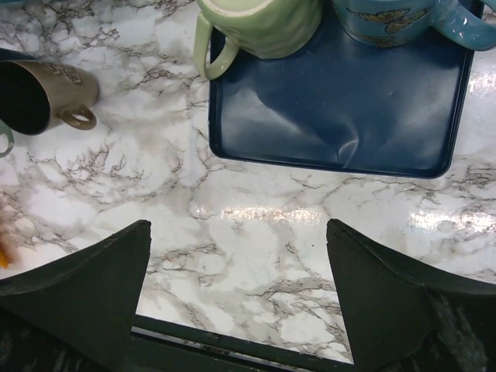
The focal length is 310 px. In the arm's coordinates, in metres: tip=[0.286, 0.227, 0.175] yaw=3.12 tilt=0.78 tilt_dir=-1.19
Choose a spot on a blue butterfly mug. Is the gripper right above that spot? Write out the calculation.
Blue butterfly mug: at (384, 23)
Going straight down, the gripper lands at: (303, 182)
Offset right in the picture ~ 0.065 m
Offset up in the picture ~ 0.113 m
Picture right, in the arm's axes = (cos(yaw), sin(yaw)) = (cos(3.12), sin(3.12)) = (-1.000, 0.022)
Picture up, in the arm's axes = (-sin(yaw), cos(yaw)) = (-0.022, -1.000)
Move = offset right * picture right + offset up * picture up = 0.065 * (-1.000, 0.022) + 0.113 * (-0.022, -1.000) = (-0.067, -0.112) m
Goal = tip + move = (0.286, 0.227) + (-0.067, -0.112) = (0.219, 0.115) m
Distance to move = sqrt((-0.067)**2 + (-0.112)**2) = 0.131 m
Lined up (within 0.02 m)? 0.131 >= 0.02, so no
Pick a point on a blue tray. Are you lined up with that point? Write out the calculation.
Blue tray: at (343, 105)
Going straight down, the gripper lands at: (303, 182)
Offset right in the picture ~ 0.035 m
Offset up in the picture ~ 0.071 m
Picture right, in the arm's axes = (cos(yaw), sin(yaw)) = (cos(3.12), sin(3.12)) = (-1.000, 0.022)
Picture up, in the arm's axes = (-sin(yaw), cos(yaw)) = (-0.022, -1.000)
Move = offset right * picture right + offset up * picture up = 0.035 * (-1.000, 0.022) + 0.071 * (-0.022, -1.000) = (-0.037, -0.070) m
Goal = tip + move = (0.286, 0.227) + (-0.037, -0.070) = (0.249, 0.157) m
Distance to move = sqrt((-0.037)**2 + (-0.070)**2) = 0.079 m
Lined up (within 0.02 m)? 0.079 >= 0.02, so no
